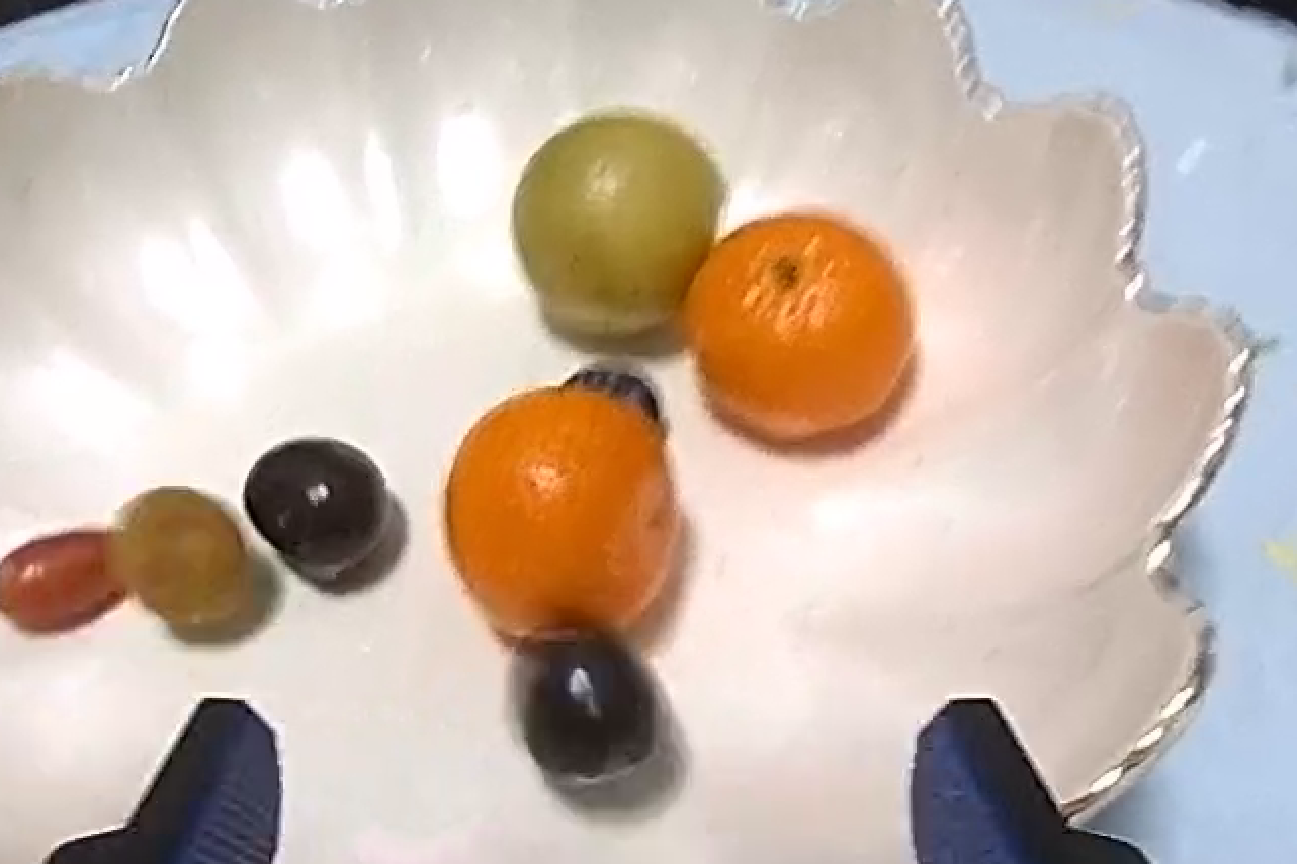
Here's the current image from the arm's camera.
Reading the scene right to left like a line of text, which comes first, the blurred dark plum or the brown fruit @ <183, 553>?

the blurred dark plum

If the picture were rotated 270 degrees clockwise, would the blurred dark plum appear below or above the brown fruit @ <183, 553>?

above

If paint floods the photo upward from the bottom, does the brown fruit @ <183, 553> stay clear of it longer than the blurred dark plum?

yes

